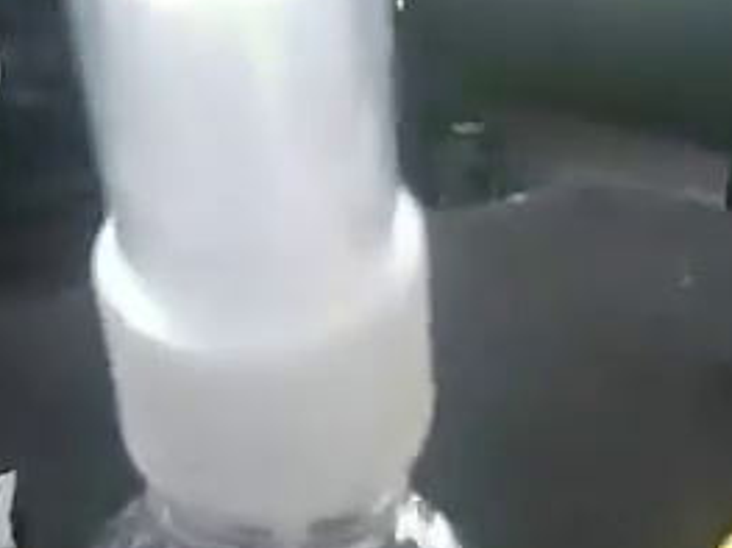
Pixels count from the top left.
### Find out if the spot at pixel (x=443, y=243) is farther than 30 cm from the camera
yep

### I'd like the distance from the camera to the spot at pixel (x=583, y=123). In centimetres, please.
246 cm

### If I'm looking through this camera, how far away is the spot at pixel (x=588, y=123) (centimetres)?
245 cm

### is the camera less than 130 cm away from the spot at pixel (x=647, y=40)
nope

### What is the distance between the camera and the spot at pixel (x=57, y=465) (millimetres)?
305 mm

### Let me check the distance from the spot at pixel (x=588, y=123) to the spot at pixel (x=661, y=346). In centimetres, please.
210 cm

